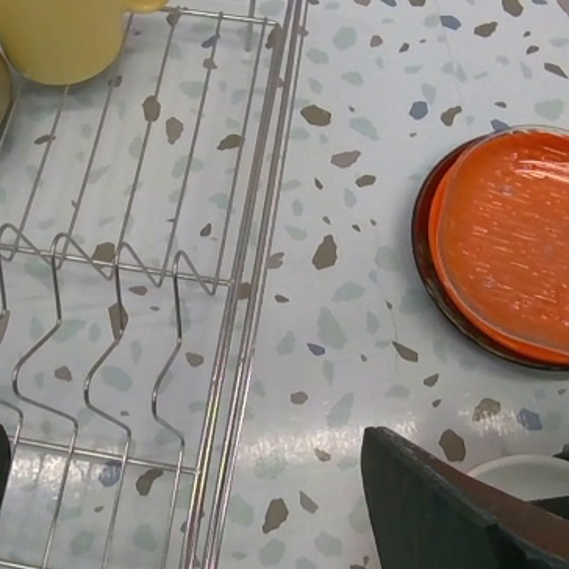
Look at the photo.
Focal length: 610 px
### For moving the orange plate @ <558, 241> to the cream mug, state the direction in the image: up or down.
Up.

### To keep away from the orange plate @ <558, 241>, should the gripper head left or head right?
Left.

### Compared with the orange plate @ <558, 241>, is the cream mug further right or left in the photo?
Left.

